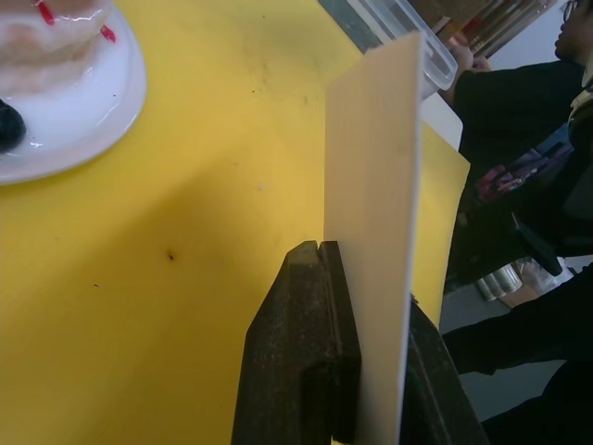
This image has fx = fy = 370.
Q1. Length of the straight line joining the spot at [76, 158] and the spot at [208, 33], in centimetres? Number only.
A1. 13.9

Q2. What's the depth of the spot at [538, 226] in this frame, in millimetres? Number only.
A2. 870

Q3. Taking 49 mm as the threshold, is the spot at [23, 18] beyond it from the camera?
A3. Yes

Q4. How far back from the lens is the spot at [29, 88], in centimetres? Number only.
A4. 10.2

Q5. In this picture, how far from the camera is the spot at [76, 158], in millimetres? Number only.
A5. 107

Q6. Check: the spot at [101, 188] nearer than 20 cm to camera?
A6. Yes

